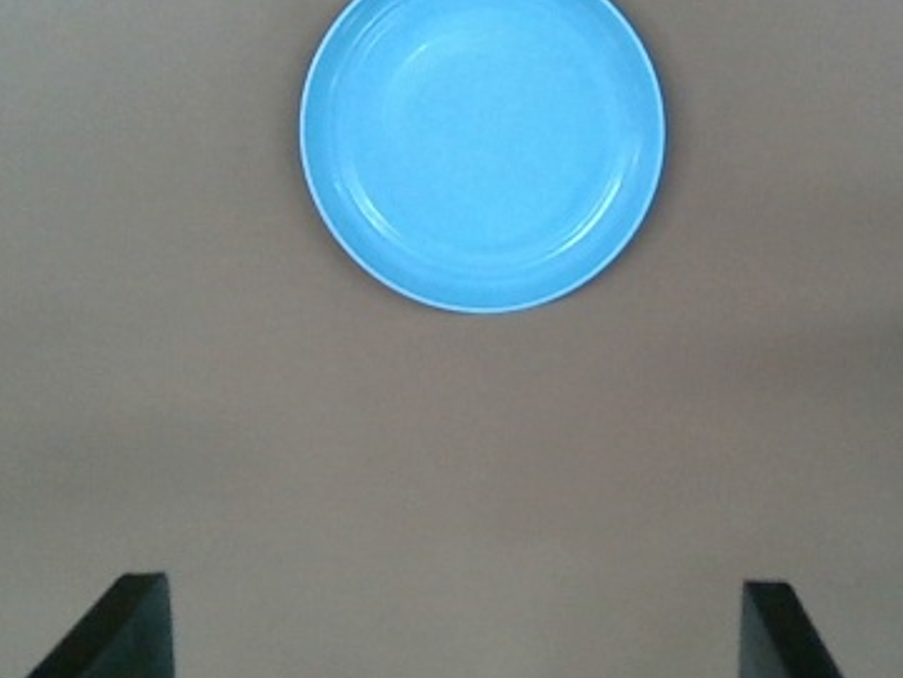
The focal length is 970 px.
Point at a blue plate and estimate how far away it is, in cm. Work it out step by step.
Position in the image: (481, 108)
Endpoints: (301, 131), (664, 131)
Apparent size = 664 − 301 = 363 px
True size ≈ 20.1 cm
Depth = focal length × true size / apparent size = 970 × 20.1 / 363 = 53.7 cm
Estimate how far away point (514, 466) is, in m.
0.600
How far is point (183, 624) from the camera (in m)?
0.624
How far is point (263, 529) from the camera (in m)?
0.609
